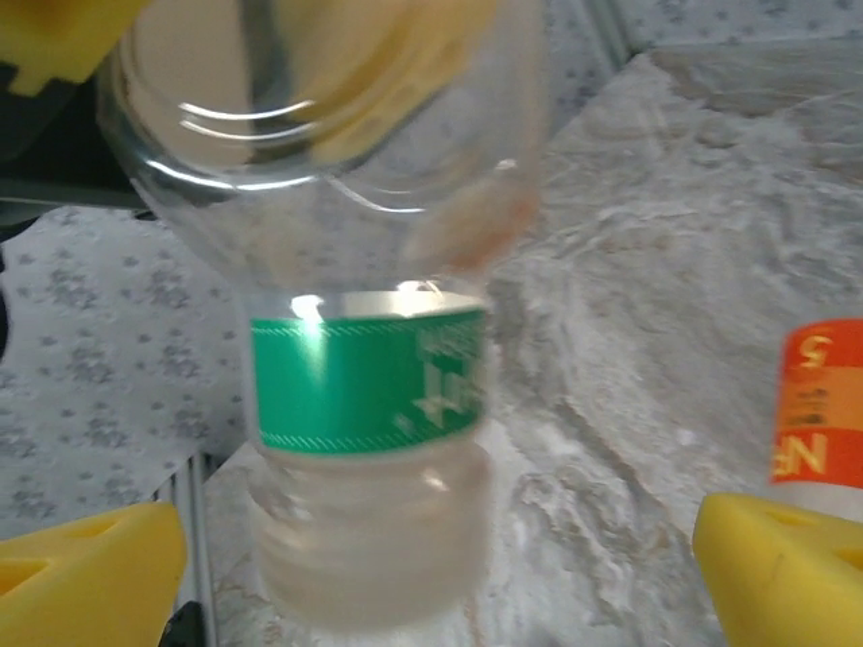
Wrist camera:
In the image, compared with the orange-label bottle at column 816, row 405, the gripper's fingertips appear lower.
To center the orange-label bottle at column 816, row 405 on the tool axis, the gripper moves 0.162 m right and 0.053 m down.
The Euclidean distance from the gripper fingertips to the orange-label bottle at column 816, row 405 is 0.206 m.
